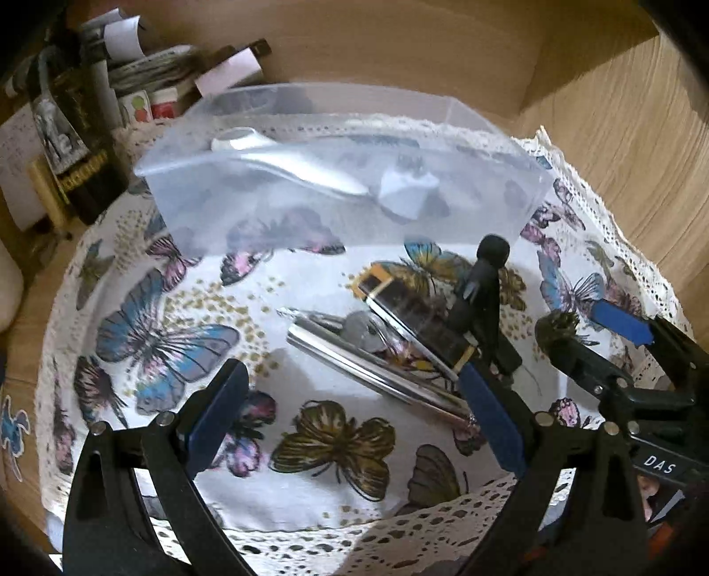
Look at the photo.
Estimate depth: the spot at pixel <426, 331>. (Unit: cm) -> about 13.7 cm
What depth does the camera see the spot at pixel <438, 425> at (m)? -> about 0.118 m
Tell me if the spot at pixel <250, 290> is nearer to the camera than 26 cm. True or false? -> true
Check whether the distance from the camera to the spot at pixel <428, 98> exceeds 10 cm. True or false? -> true
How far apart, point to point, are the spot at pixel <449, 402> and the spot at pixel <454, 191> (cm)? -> about 12.0 cm
